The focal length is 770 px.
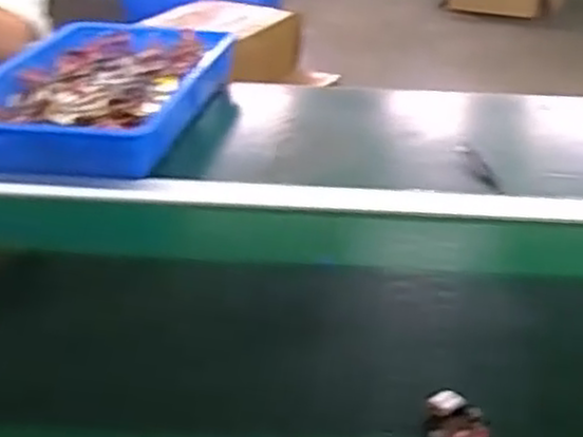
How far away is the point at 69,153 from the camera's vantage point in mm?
857

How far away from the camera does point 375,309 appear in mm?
718

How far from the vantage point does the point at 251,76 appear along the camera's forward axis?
2.354m

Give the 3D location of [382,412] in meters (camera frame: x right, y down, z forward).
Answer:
(0.072, 0.144, 0.595)

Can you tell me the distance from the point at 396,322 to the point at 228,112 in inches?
18.91

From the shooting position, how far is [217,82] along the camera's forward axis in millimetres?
1024

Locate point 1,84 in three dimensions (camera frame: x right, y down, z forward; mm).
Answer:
(-335, -164, 1004)

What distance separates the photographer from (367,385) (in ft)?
2.042

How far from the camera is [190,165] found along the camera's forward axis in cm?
98.5

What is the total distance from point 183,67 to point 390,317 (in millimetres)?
448

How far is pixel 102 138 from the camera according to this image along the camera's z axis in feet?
2.824

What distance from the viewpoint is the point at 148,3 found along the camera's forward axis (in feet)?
8.647

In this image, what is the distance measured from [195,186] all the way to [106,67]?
0.811 feet

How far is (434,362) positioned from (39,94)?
0.603 meters

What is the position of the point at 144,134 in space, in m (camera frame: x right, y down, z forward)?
(-0.149, -0.092, 0.869)

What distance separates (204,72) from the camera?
97.5cm
